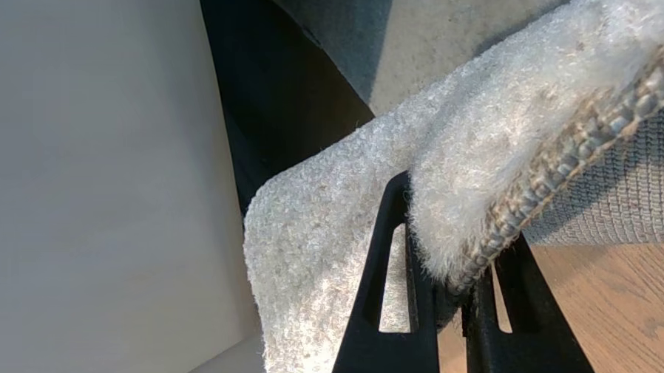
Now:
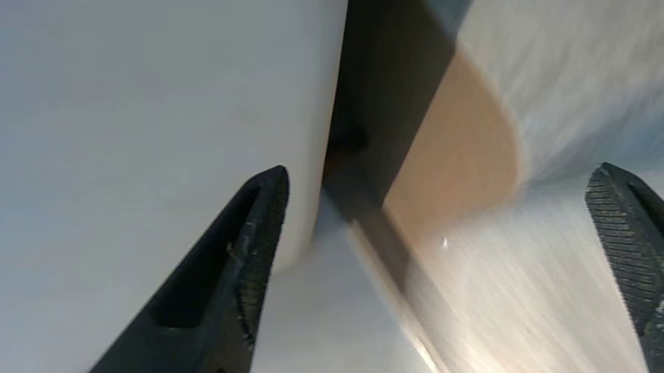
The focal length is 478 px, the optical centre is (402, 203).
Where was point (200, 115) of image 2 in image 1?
[30, 234]
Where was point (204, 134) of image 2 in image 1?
[45, 252]
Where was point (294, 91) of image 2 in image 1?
[154, 196]
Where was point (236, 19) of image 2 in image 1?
[41, 134]
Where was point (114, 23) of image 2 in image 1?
out of view
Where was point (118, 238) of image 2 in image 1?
out of view
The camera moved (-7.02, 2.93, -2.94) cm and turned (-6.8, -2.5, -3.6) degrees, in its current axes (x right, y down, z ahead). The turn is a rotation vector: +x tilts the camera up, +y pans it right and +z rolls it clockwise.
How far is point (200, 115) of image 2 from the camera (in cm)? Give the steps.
Match in image 1: (30, 234)
Lens distortion: small
Corrected for the turn = (30, 234) rotated by (6.8, 2.5, 3.6) degrees = (62, 155)
Shift in x = 62 - 200 = -138 px
Pixels from centre = 62 - 402 = -340 px
Depth = (focal length * move right - pixels from centre * move ahead) / shift = (478 * (-7.02) - (-340) * (-2.94)) / (-138) = (-3355.56 - 999.6) / (-138) = -4355.16 / (-138) = 31.6 cm
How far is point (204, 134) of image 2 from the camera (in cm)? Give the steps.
Match in image 1: (45, 252)
Lens distortion: small
Corrected for the turn = (45, 252) rotated by (6.8, 2.5, 3.6) degrees = (77, 173)
Shift in x = 77 - 204 = -127 px
Pixels from centre = 77 - 402 = -325 px
Depth = (focal length * move right - pixels from centre * move ahead) / shift = (478 * (-7.02) - (-325) * (-2.94)) / (-127) = (-3355.56 - 955.5) / (-127) = -4311.06 / (-127) = 33.9 cm
